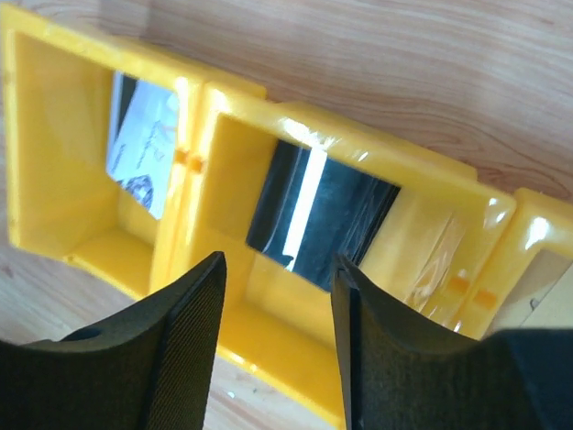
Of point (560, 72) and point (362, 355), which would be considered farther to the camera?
point (560, 72)

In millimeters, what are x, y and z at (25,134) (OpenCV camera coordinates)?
(-142, -44, 215)

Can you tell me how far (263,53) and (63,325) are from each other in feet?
1.119

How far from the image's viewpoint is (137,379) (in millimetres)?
63

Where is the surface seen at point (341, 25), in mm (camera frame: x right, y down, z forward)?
(28, -96, 198)

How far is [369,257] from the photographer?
0.227 meters

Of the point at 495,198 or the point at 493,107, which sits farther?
the point at 493,107

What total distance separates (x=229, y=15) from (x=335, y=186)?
11.6cm

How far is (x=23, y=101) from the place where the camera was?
206mm

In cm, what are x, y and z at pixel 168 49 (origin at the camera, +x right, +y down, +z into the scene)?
(-7.3, -10.3, 24.5)

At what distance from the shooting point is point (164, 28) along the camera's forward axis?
9.56 inches

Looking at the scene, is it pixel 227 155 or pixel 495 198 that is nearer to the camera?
pixel 495 198

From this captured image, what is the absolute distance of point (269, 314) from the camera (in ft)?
0.894

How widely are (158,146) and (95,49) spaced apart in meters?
0.080

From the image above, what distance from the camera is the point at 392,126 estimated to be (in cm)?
20.2

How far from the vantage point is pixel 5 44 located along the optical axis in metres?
0.192

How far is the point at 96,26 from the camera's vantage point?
0.265 metres

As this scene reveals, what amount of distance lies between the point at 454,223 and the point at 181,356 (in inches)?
6.33

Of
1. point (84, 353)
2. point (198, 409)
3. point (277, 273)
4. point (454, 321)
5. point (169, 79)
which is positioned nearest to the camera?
point (84, 353)

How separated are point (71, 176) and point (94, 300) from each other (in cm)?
15.4

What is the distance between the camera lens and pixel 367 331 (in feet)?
0.266

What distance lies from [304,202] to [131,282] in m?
0.140

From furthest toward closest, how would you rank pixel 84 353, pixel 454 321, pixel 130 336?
pixel 454 321 > pixel 130 336 > pixel 84 353
